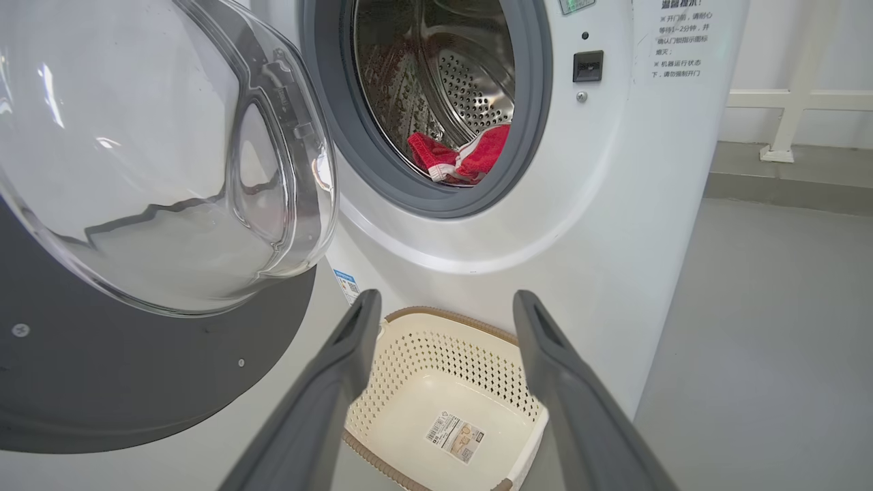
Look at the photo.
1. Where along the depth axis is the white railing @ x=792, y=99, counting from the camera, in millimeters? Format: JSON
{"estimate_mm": 803}
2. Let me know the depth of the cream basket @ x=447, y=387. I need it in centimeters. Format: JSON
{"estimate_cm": 60}
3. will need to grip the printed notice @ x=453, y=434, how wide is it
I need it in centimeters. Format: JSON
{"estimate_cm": 5}
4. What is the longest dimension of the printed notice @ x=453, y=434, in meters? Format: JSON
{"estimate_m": 0.08}
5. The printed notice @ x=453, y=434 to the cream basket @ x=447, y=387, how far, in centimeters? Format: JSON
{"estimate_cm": 9}
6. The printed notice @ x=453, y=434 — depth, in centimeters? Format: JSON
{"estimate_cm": 53}
